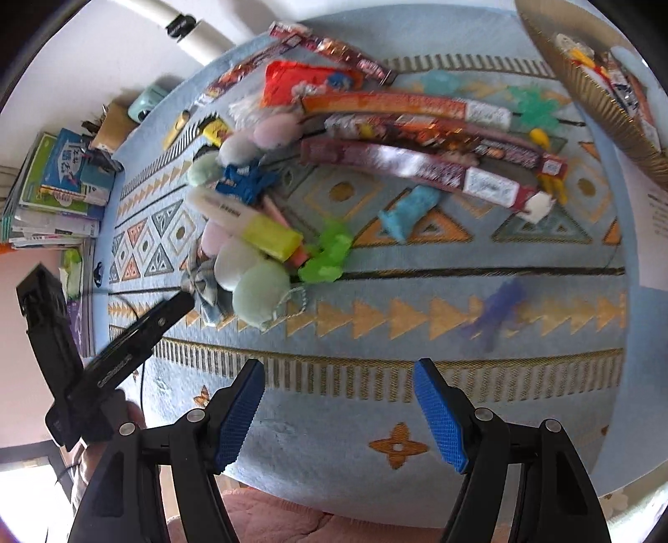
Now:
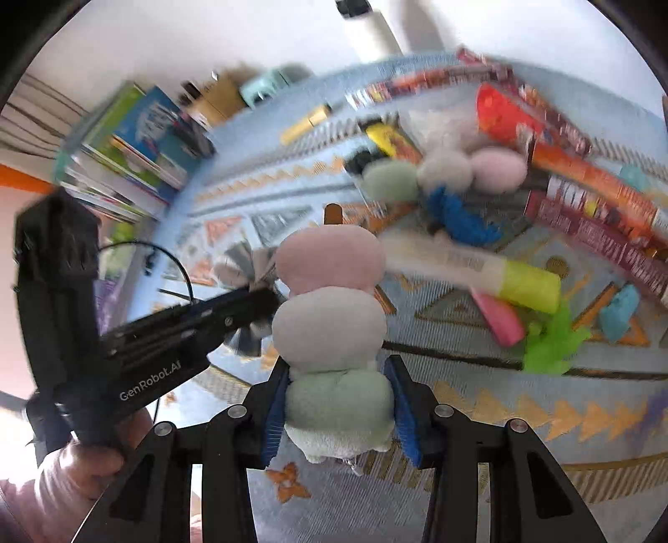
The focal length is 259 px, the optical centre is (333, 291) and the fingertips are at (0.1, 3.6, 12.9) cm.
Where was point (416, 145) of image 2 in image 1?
[233, 131]
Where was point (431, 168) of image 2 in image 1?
[224, 151]
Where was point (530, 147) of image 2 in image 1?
[301, 101]
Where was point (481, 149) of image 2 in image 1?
[266, 118]
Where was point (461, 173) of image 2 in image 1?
[245, 148]
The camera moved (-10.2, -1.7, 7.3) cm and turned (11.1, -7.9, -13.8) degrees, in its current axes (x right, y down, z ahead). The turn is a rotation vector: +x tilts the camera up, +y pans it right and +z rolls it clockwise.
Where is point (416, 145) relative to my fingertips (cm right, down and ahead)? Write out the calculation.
Same point in image 1: (233, 131)
Lens distortion: too large to triangulate
Depth by eye ≈ 18.1 cm
Right of the camera ≈ 6.9 cm
Down from the camera ≈ -12.1 cm
From the fingertips = (right, down, depth) - fingertips = (6.9, -12.1, 18.1) - (0.1, 3.6, 12.9) = (6.8, -15.7, 5.2) cm
Between the fingers? no
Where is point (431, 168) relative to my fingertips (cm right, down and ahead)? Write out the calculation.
Same point in image 1: (224, 151)
Lens distortion: too large to triangulate
Depth by eye ≈ 14.3 cm
Right of the camera ≈ 6.2 cm
Down from the camera ≈ -7.8 cm
From the fingertips = (right, down, depth) - fingertips = (6.2, -7.8, 14.3) - (0.1, 3.6, 12.9) = (6.1, -11.4, 1.4) cm
Between the fingers? no
